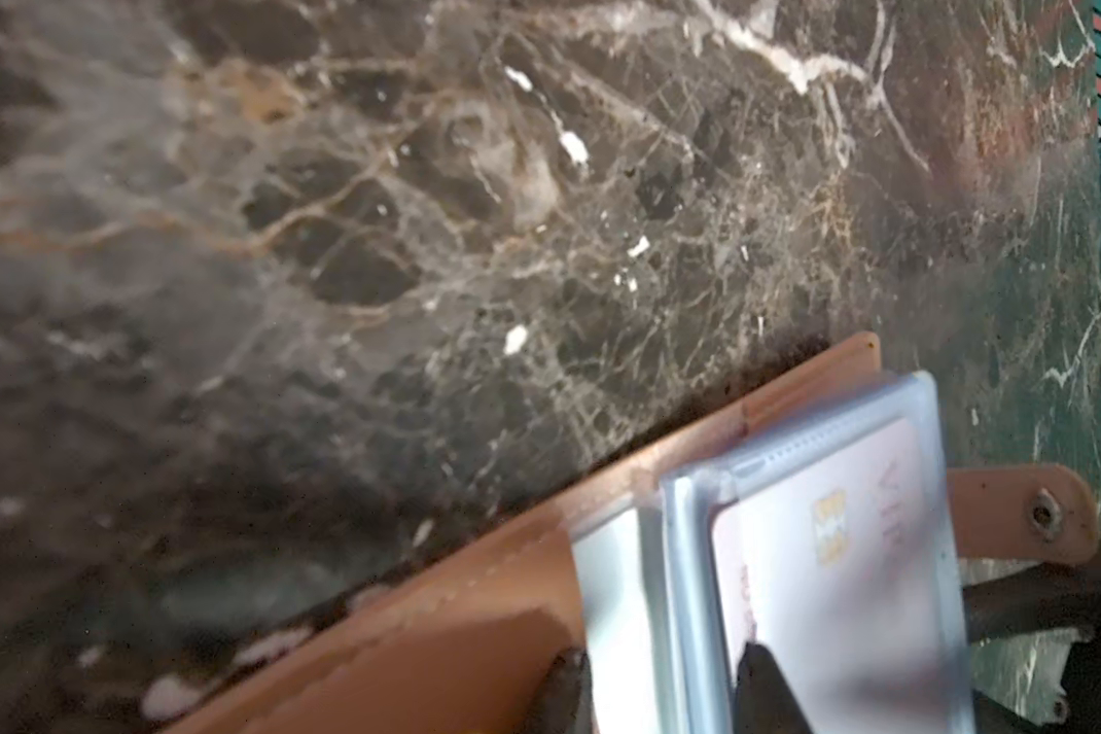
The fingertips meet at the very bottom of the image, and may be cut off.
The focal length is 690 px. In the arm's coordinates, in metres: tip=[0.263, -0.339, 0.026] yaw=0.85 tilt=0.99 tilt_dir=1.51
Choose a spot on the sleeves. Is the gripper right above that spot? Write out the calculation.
Sleeves: pixel (686, 547)
Going straight down, the gripper lands at: (574, 659)
Offset right in the image ≈ 0.014 m
Offset up in the image ≈ 0.014 m
Image right, in the arm's axes = (cos(yaw), sin(yaw)) = (cos(0.85), sin(0.85)) = (0.660, 0.751)
Image up, in the arm's axes = (-sin(yaw), cos(yaw)) = (-0.751, 0.660)
Move = offset right × image right + offset up × image up = 0.014 × (0.660, 0.751) + 0.014 × (-0.751, 0.660) = (-0.001, 0.020) m
Target = tip + move = (0.263, -0.339) + (-0.001, 0.020) = (0.262, -0.319) m
Length of the move = √((-0.001)² + 0.020²) = 0.02002 m
Lined up (within 0.02 m)? 0.02002 ≥ 0.02, so no
